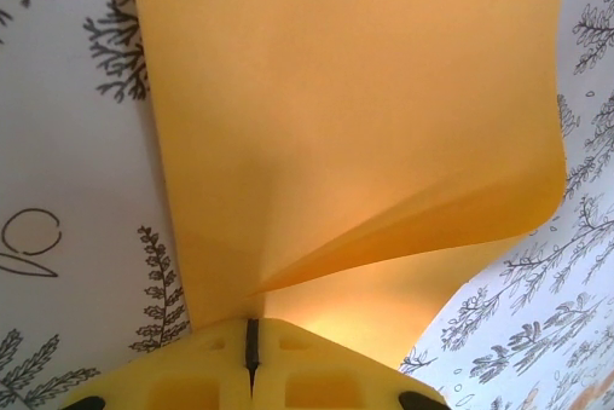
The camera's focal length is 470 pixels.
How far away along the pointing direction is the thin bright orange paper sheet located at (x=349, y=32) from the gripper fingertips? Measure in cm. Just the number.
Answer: 1.0
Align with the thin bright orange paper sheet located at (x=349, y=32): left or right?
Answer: right
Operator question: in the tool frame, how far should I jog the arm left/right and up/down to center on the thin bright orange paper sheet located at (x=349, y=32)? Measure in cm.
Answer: right by 1.6 / up by 5.8
